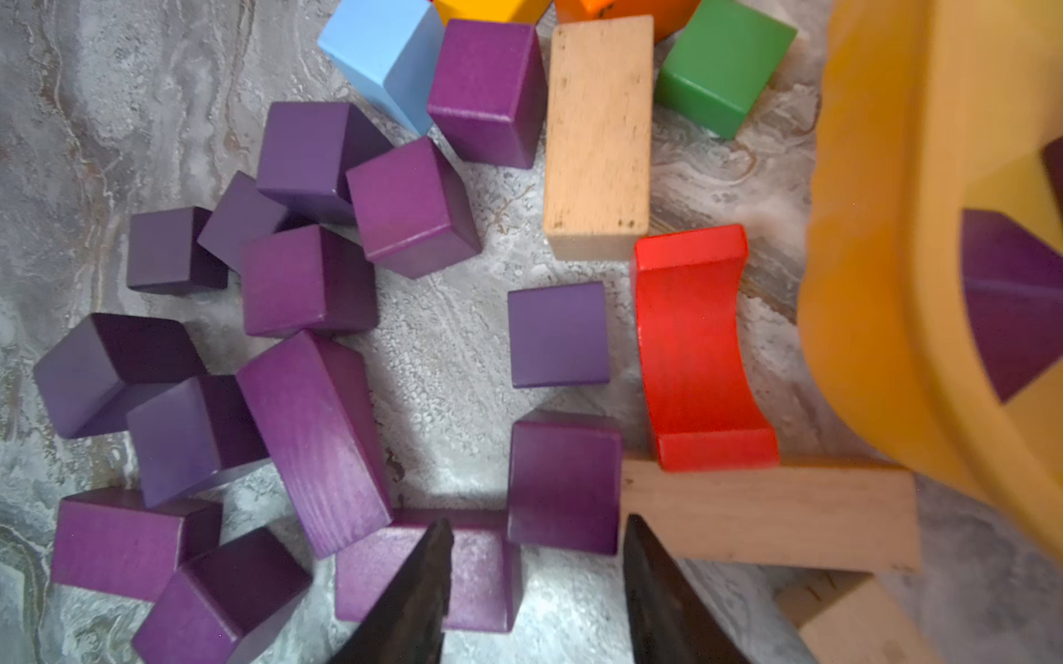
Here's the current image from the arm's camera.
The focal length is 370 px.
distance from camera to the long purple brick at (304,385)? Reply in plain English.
The distance from the camera to the long purple brick at (304,385) comes out to 11.9 cm.
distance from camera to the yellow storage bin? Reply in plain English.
The depth at the yellow storage bin is 5.7 cm.
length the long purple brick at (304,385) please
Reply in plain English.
Measured end to end, the long purple brick at (304,385) is approximately 6.3 cm.
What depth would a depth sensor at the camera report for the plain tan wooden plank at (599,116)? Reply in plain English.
The range from the camera to the plain tan wooden plank at (599,116) is 10.4 cm.
